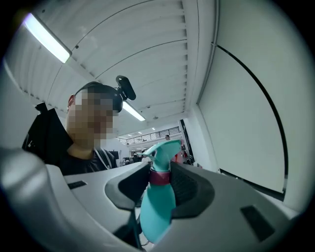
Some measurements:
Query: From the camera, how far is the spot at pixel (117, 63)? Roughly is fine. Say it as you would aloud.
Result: three feet
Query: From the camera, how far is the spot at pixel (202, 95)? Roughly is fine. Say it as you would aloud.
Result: six feet
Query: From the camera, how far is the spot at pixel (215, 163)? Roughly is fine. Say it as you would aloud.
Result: six feet
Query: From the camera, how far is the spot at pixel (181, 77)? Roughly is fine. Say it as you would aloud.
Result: five feet
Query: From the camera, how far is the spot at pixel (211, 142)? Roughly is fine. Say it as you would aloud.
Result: six feet
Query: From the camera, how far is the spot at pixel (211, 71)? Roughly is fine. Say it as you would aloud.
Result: three feet
